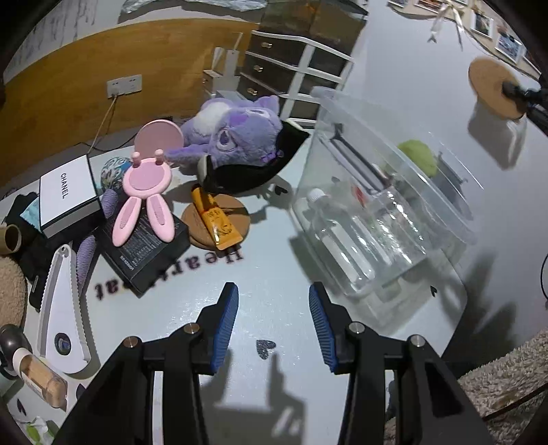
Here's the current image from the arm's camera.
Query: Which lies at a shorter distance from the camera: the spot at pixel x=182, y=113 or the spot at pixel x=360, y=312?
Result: the spot at pixel x=360, y=312
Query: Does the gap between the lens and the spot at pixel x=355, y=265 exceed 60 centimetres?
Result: no
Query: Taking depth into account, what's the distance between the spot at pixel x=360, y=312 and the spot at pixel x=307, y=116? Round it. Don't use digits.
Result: sixty-one centimetres
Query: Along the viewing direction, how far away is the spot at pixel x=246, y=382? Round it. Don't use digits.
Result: nineteen centimetres
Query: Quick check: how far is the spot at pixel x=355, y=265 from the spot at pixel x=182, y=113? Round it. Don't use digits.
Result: one hundred two centimetres
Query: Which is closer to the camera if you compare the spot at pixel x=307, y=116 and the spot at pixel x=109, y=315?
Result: the spot at pixel x=109, y=315
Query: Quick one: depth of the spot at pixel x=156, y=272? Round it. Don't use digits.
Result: twenty-three centimetres
